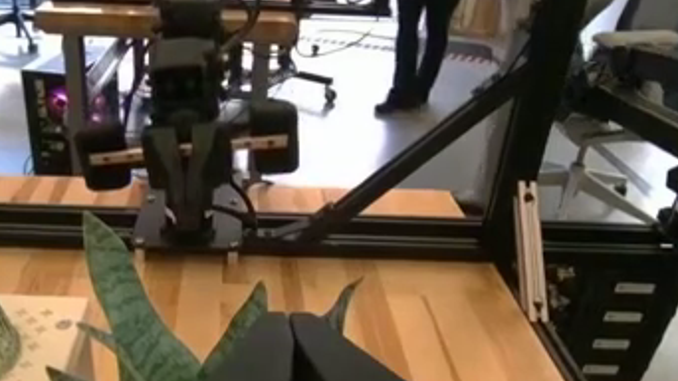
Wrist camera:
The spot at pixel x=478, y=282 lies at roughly 707 mm from the camera.
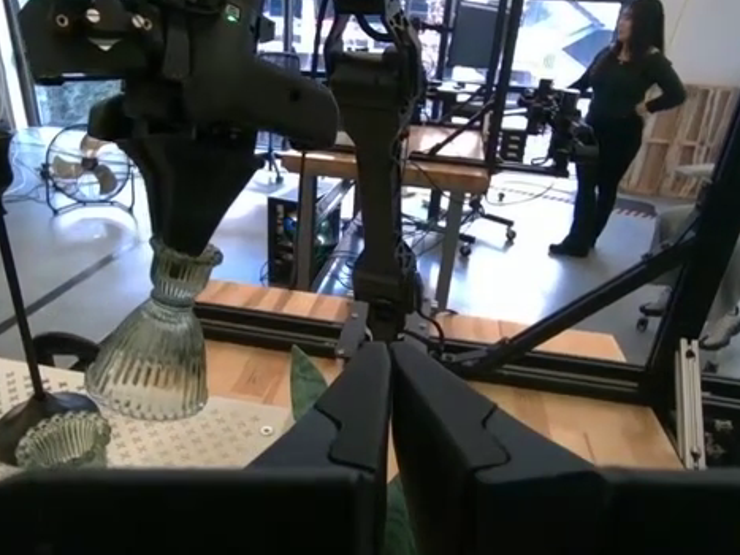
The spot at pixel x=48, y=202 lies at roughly 3742 mm from the camera.
